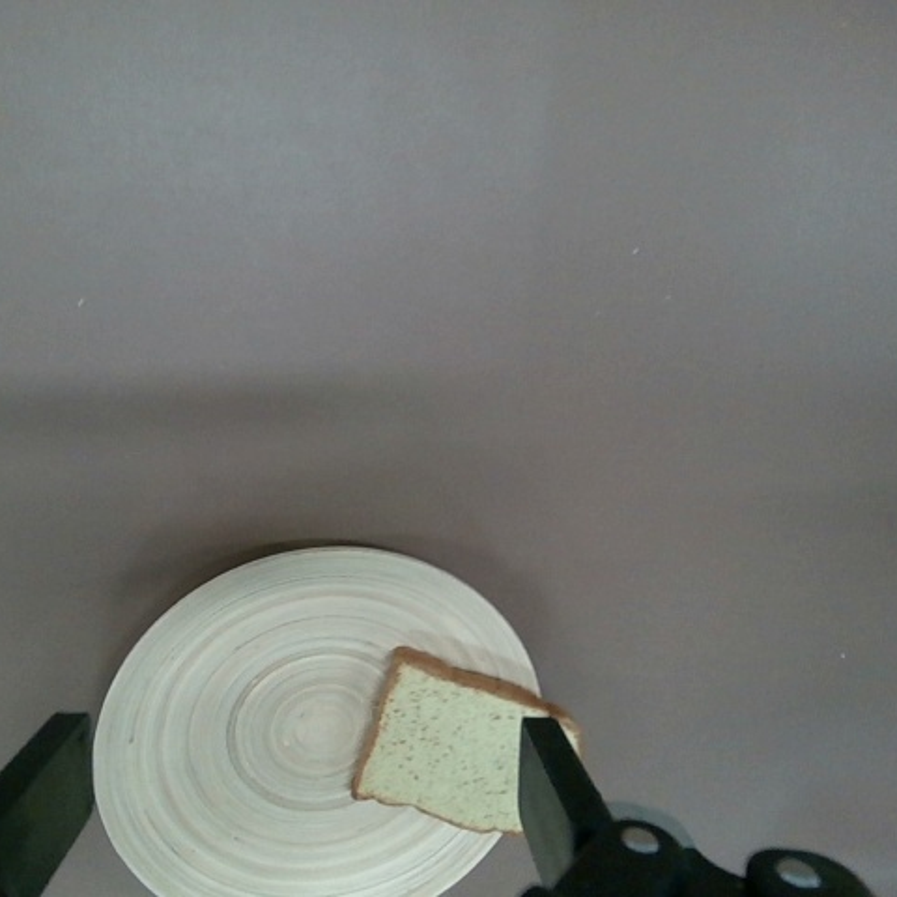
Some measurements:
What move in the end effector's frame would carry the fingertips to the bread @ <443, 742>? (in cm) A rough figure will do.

right 7, down 16, forward 31

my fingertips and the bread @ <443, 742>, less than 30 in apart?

yes

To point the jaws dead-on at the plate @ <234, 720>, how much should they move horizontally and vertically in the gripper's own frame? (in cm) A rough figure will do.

left 7, down 15

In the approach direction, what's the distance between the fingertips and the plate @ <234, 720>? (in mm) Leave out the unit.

316

